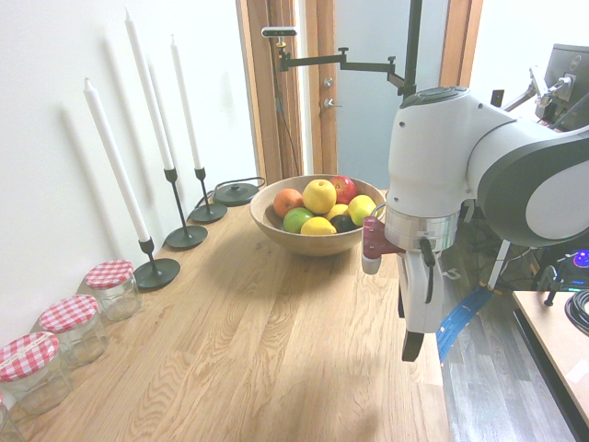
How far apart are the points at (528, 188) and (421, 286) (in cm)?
14.6
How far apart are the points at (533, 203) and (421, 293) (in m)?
0.144
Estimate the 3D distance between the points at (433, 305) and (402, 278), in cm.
8.2
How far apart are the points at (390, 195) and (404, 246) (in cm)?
6.3
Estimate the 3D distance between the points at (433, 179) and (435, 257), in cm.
9.5
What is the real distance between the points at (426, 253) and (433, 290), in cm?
4.0
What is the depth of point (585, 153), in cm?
28.8
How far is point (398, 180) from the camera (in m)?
0.412
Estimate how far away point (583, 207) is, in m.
0.295
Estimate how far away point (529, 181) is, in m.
0.301
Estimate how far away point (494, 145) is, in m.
0.359
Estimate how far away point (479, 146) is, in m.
0.385
